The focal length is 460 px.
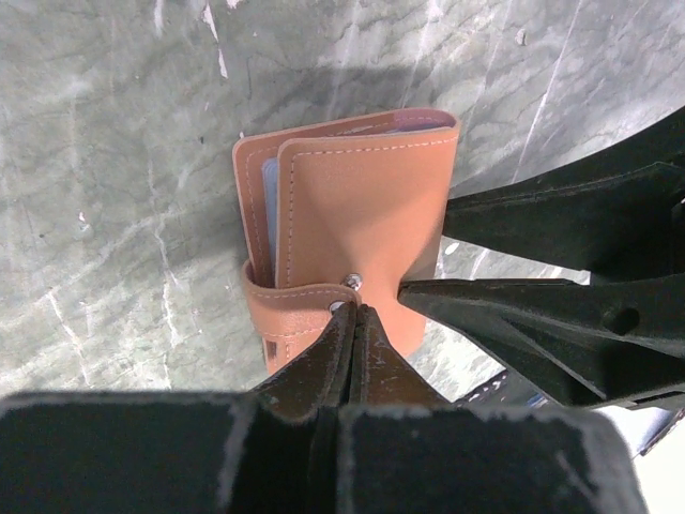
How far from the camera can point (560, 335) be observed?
0.152 metres

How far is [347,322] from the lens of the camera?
4.82 inches

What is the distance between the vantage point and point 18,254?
0.131 metres

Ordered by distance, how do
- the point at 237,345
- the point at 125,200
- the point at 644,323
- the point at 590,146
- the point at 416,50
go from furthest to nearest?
the point at 590,146 > the point at 237,345 > the point at 416,50 > the point at 125,200 > the point at 644,323

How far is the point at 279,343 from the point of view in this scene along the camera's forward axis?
0.160 m

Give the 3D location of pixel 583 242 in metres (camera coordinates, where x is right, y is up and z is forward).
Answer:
(0.093, 0.006, 0.171)

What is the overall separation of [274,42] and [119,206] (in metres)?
0.064

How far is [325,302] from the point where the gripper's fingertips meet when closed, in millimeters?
12

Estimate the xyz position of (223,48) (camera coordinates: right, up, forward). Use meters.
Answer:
(-0.032, 0.057, 0.128)

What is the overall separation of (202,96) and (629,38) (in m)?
0.198

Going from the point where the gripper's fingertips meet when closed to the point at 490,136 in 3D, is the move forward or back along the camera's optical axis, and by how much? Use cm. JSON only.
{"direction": "forward", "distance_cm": 4.6}

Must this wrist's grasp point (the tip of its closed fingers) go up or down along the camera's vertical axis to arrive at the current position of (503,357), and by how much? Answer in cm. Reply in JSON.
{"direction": "down", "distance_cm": 2.0}

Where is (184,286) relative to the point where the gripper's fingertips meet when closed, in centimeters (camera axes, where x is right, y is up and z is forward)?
(-5.9, 0.8, 1.1)

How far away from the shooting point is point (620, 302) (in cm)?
12.2

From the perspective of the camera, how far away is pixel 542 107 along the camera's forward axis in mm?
201

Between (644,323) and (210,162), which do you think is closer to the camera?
(644,323)

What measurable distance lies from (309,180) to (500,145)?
11.0 centimetres

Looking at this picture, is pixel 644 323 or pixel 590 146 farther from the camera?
pixel 590 146

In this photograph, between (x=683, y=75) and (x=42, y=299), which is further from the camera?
(x=683, y=75)

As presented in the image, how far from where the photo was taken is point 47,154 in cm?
12.2

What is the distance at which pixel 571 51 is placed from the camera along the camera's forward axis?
19.3cm

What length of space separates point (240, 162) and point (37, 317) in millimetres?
75

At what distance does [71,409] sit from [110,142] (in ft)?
0.360

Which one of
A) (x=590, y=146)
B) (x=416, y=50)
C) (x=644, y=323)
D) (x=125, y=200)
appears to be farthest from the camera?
(x=590, y=146)

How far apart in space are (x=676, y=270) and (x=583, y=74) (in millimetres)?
108

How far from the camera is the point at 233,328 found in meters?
0.180

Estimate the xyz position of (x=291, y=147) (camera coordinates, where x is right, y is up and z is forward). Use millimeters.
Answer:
(-13, 29, 122)
